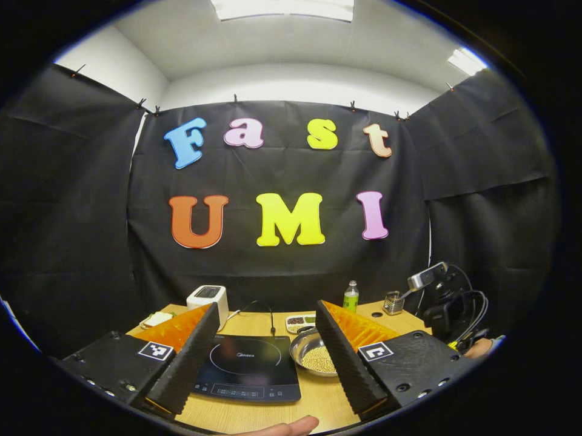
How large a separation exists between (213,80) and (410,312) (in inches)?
91.61

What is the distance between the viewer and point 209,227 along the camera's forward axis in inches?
34.44

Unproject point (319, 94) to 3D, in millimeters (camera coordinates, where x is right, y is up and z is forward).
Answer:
(233, 1003, 1110)

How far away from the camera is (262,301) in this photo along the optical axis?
848 millimetres

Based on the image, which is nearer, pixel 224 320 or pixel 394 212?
pixel 224 320

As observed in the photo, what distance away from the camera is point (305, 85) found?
113.6 centimetres

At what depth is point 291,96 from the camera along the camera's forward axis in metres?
1.093

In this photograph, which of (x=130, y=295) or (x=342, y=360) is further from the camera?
(x=130, y=295)

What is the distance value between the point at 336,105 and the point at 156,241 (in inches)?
55.81

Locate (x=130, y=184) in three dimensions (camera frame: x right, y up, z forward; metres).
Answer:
(-0.866, 0.218, 0.774)

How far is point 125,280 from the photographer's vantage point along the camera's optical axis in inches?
25.55

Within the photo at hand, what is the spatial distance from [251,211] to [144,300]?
0.816m

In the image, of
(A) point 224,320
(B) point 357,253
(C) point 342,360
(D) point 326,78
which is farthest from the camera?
(D) point 326,78

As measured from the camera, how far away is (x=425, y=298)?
789 mm

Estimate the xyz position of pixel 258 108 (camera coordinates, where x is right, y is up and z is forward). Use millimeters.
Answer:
(-178, 757, 992)

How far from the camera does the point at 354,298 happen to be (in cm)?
62.4

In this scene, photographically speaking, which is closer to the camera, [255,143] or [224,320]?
[224,320]

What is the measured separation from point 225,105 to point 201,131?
0.257 m

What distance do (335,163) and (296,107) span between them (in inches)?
18.91

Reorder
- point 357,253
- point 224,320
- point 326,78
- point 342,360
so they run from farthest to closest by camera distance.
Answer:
point 326,78
point 357,253
point 224,320
point 342,360

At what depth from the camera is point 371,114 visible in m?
1.044

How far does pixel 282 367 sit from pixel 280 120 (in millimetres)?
1250

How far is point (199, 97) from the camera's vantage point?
1063mm
